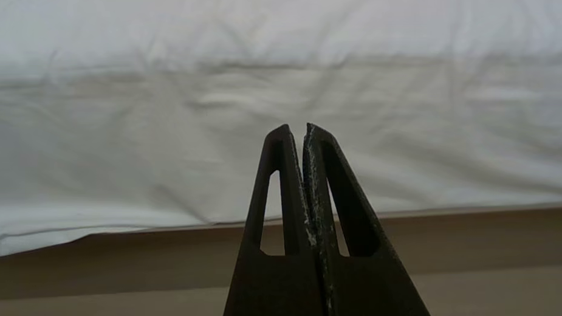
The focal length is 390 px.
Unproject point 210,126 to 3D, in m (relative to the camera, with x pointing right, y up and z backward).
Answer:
(-0.081, 0.036, -0.445)

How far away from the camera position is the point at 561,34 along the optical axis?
418 millimetres

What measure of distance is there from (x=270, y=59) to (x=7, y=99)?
28.4cm

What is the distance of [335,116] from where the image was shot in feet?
1.466

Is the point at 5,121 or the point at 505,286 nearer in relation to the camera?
the point at 5,121

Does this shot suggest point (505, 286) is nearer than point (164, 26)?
No

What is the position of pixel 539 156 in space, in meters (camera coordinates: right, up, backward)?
(0.316, 0.002, -0.486)

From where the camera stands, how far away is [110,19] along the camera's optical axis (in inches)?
16.10

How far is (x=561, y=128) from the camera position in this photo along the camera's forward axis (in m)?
0.461

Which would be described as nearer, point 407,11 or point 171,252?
point 407,11

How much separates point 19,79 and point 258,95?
24.9 centimetres

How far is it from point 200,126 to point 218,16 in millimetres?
121

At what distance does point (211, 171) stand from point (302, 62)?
0.171 meters

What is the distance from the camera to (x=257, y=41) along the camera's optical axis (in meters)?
0.407

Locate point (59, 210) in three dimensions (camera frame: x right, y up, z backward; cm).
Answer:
(-29.4, -7.0, -51.4)

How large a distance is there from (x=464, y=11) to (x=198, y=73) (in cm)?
29.6

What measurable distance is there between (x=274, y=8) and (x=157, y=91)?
0.154m

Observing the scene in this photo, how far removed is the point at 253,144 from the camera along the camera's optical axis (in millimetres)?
461

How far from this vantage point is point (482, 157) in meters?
0.483

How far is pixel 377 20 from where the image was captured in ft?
1.372

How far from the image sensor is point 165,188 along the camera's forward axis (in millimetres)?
488
